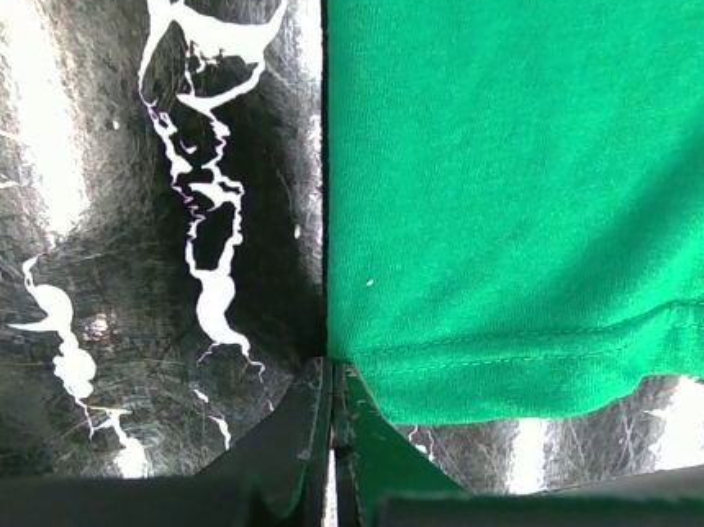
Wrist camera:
Of the spot at (82, 138) and the spot at (493, 460), the one nearer the lens is the spot at (82, 138).
Measured from the camera, the closer of the spot at (212, 455) and the spot at (23, 337) is the spot at (23, 337).
Looking through the camera, the spot at (573, 447) is about 181 mm away.
Measured from the camera, the spot at (146, 251) is 129 mm away.
From the lens, the spot at (493, 85) is about 132 mm away.
